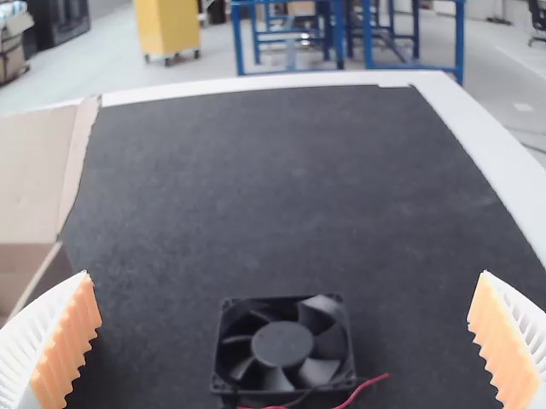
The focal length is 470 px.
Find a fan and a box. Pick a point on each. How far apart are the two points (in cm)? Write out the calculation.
Fan: at (287, 344), depth ~ 31.0 cm
Box: at (43, 142), depth ~ 35.6 cm
Gap across the image ~ 25.9 cm
Depth gap = 35.6 - 31.0 = 4.6 cm
Distance = sqrt(gap across the image**2 + depth gap**2) = sqrt(25.9**2 + 4.6**2) = 26.3 cm
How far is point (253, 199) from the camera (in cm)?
54.3
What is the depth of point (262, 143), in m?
0.685
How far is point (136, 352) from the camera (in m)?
0.346
